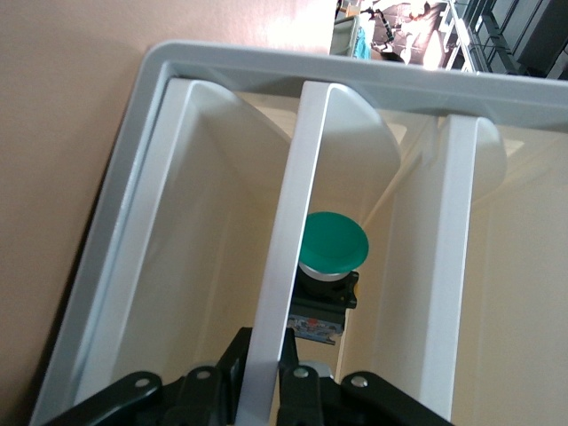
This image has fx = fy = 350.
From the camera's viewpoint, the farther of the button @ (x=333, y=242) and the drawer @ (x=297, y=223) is the button.
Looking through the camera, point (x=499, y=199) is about 22.5 centimeters away.
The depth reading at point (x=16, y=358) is 12.5 centimeters.
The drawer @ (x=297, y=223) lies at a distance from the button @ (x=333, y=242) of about 4.2 centimeters.
